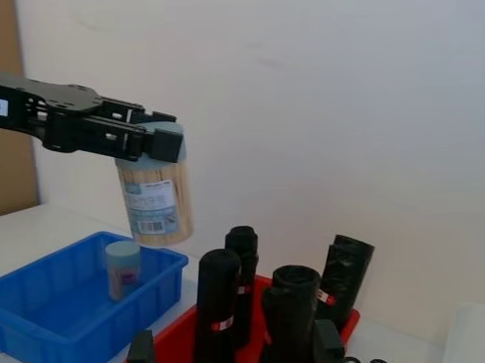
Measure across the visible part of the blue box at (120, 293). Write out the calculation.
Physical size ≈ 25.4 cm
Opposite edges: (0, 349), (186, 263)
Size in pixels = √((186 − 0)² + (349 − 263)²) = 205 px
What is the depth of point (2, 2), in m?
0.732
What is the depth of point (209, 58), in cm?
59.1
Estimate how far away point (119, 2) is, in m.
0.642
